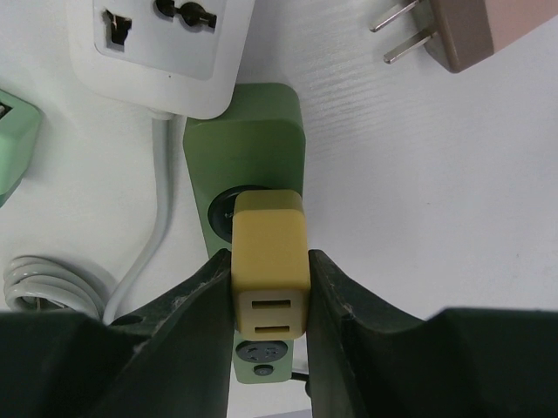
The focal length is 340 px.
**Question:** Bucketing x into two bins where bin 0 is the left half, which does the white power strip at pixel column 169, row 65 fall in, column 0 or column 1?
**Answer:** Column 0

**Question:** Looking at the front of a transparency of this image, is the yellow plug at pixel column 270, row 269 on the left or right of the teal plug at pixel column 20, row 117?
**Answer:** Right

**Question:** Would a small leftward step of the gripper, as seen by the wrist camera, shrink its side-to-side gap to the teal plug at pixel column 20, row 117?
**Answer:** Yes

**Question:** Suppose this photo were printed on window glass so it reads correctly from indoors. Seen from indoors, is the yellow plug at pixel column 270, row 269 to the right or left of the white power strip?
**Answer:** Right

